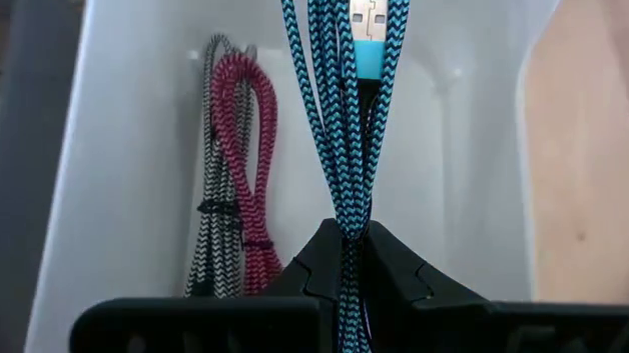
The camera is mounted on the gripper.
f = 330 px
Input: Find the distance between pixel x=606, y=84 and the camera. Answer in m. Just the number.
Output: 0.18
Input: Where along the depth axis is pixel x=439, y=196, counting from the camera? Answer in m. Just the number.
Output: 0.16
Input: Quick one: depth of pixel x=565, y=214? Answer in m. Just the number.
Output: 0.17
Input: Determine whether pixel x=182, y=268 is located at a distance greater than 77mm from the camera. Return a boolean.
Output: True
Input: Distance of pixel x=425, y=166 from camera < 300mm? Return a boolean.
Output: True
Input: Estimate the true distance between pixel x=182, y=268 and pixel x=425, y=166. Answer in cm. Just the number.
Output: 13
